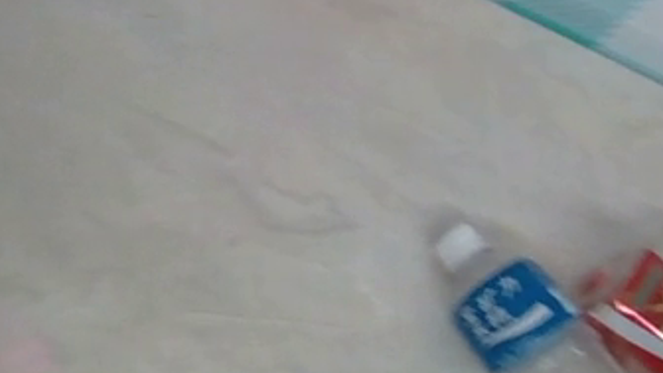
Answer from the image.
### Confirm or deny: the blue label at (514,314) is wider than 9.2 cm. Yes or no?
No.

### How far away does the blue label at (514,314) sit from the point where this was shot in centimeters?
45.7

